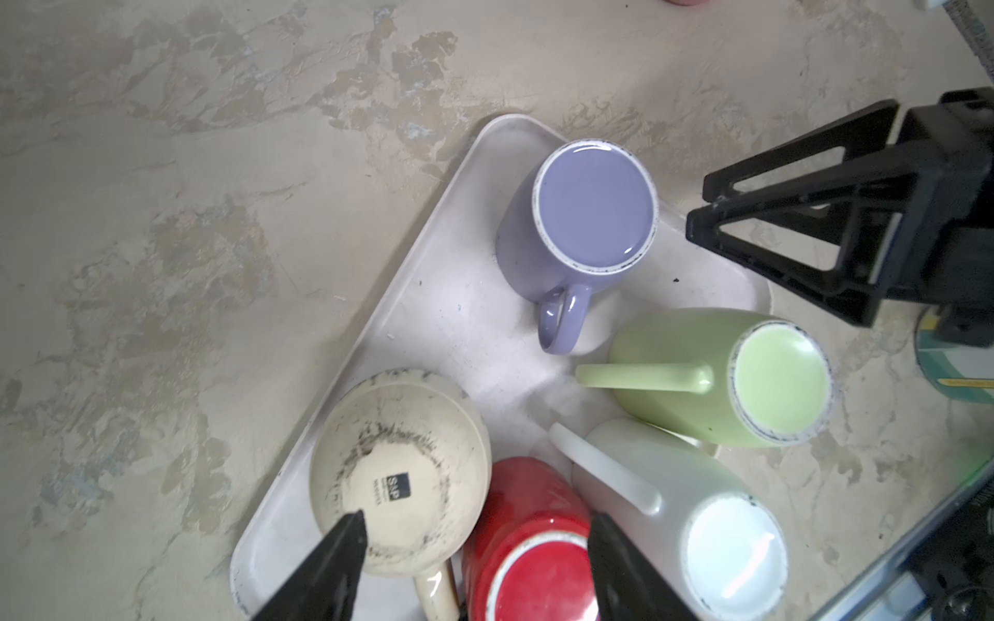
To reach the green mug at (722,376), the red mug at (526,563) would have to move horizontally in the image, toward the right.
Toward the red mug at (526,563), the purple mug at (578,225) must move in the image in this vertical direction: down.
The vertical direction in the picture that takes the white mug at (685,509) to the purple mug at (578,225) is up.
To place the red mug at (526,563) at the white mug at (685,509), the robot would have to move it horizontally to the right in the image.
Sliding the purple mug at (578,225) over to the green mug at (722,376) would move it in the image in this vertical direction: down.
